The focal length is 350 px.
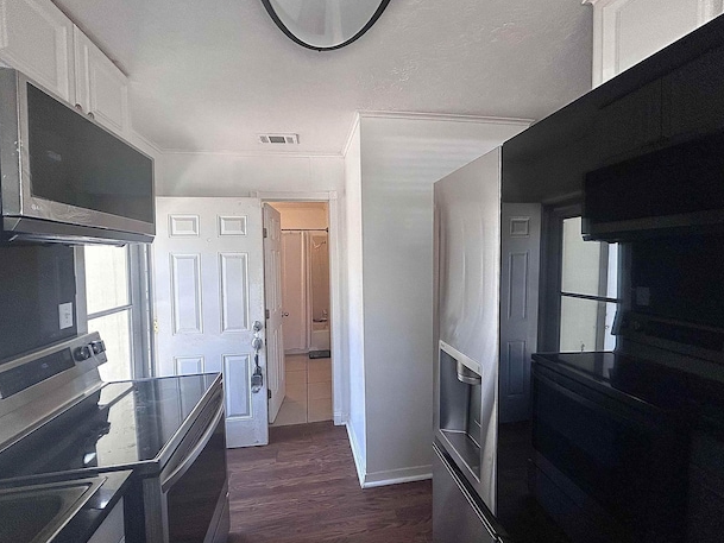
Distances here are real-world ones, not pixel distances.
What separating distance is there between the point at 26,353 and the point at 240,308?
5.31 ft

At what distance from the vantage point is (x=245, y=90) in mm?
1861

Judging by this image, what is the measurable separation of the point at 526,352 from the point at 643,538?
0.39 m

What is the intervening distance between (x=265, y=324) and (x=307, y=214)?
2.72 m

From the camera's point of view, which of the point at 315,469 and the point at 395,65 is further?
the point at 315,469

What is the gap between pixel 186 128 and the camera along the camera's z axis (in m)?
2.40

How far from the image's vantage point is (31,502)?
0.81m

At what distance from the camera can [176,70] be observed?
1649 millimetres

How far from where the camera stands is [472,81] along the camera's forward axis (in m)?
1.82

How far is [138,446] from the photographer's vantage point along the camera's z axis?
3.50 feet

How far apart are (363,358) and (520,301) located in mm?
1497

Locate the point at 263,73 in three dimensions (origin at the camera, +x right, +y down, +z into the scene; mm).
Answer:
(-486, -976, 1677)

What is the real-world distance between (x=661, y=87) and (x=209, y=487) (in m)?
1.96

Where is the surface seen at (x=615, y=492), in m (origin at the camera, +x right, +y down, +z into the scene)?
(0.48, 0.42, 0.67)

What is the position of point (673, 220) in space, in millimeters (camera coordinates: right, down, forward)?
(482, -80, 544)

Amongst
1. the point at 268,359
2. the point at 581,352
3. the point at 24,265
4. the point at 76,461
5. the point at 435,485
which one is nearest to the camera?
the point at 581,352

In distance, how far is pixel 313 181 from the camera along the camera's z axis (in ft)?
9.97

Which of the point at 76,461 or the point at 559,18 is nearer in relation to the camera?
the point at 76,461

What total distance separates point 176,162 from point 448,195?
2551 mm

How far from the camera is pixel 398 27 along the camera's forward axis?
4.43 ft

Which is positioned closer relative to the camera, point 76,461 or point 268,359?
point 76,461

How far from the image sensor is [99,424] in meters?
1.23

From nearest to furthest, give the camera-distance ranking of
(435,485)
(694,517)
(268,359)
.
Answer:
(694,517) < (435,485) < (268,359)
